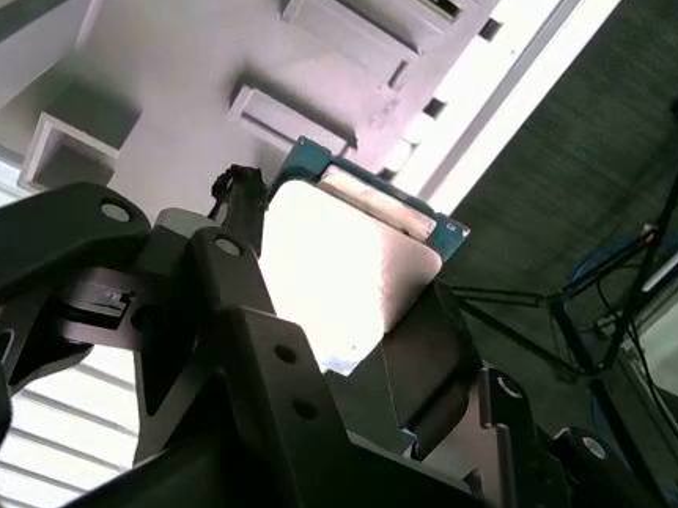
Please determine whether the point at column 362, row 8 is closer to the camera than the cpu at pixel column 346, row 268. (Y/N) N
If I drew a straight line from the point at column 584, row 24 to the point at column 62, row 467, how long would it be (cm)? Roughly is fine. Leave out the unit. 42
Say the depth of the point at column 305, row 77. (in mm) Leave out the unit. 277
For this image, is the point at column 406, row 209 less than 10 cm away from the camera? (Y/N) N
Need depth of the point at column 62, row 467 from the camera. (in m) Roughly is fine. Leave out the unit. 0.42
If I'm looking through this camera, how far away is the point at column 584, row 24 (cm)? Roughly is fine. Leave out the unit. 28
